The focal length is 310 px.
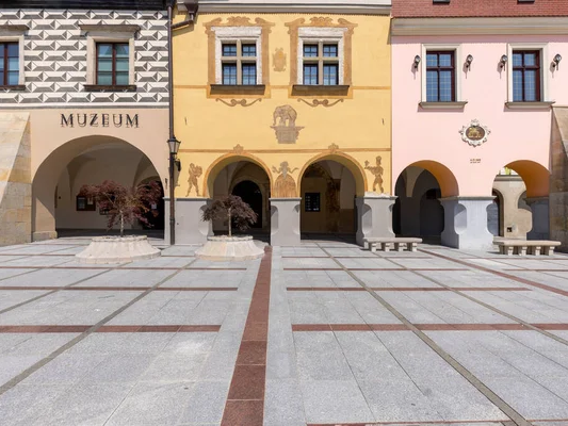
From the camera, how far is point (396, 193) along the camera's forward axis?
18262 millimetres

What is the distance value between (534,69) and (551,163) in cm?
392

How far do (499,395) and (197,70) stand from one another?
13364mm

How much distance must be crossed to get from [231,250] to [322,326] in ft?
17.7

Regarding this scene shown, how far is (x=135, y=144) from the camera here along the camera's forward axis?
12.6m

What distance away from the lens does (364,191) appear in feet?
41.2

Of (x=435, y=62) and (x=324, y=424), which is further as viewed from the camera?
(x=435, y=62)

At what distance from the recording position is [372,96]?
41.3 ft

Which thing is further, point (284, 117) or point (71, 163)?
point (71, 163)

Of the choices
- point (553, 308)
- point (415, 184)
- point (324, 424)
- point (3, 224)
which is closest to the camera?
point (324, 424)

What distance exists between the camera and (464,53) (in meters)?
12.5

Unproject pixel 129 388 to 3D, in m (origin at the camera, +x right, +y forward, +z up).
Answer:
(-1.35, 2.70, -1.53)

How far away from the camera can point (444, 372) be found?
3.01 meters

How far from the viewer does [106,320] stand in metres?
4.34

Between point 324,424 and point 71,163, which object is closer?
point 324,424

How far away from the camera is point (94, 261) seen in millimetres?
8405

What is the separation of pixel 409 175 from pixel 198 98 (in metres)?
11.7

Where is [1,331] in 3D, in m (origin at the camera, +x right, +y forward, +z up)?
(-3.55, 3.89, -1.49)

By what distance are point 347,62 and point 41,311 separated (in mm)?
12574

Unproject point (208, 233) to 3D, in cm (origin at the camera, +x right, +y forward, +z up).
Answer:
(-310, 1271, -85)

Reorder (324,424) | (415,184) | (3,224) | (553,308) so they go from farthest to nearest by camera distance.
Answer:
(415,184)
(3,224)
(553,308)
(324,424)

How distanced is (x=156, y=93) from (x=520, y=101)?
47.6 feet

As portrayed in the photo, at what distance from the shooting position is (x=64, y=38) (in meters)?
12.3
